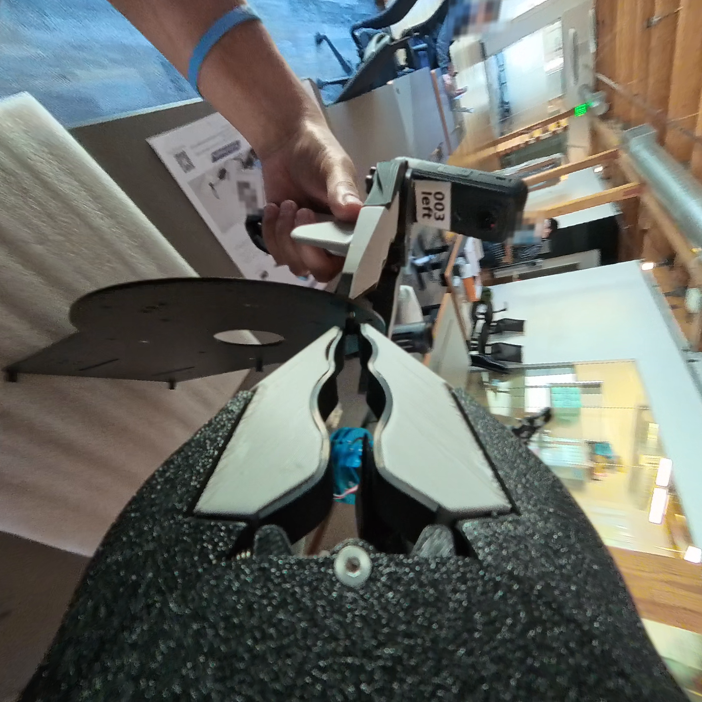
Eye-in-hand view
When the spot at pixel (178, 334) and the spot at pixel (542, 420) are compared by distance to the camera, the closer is the spot at pixel (178, 334).
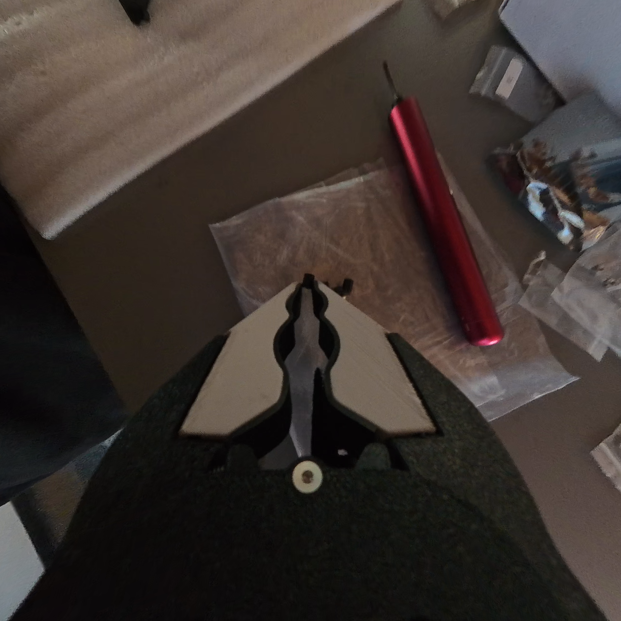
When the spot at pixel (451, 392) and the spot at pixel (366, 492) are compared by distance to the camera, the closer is the spot at pixel (366, 492).
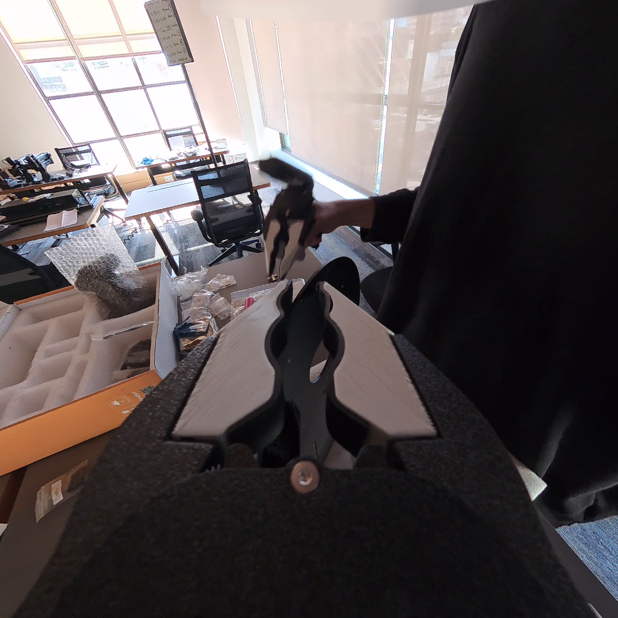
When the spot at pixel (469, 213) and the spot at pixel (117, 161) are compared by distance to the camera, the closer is the spot at pixel (469, 213).
